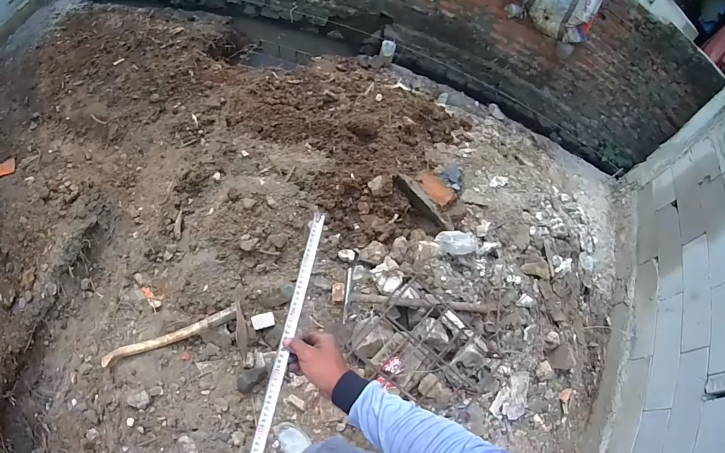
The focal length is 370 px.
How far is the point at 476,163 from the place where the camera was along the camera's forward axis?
189.0cm

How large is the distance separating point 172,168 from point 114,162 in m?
0.358

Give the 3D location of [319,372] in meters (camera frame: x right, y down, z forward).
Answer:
(-0.057, 0.208, 0.501)

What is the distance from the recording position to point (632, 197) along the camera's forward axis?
1.995 metres

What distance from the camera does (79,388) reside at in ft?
3.500

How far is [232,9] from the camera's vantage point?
255.2 cm

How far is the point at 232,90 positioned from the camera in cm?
194.1

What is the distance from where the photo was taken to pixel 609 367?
170.1 cm

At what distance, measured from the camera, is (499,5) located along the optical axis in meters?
2.069

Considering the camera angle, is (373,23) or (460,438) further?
(373,23)

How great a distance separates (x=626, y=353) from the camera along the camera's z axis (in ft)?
5.302

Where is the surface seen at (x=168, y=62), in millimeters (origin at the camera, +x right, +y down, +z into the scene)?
(-1119, -1022, 1869)

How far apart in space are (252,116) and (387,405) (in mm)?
1535

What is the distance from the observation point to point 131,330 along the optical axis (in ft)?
4.095

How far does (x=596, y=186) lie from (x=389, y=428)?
8.634ft

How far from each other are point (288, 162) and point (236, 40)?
1.472 m

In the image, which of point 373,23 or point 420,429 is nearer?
point 420,429

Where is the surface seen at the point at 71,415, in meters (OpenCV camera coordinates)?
(-1.158, 0.775, 1.022)

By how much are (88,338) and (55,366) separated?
0.320 m

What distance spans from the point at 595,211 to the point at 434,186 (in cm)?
141.4
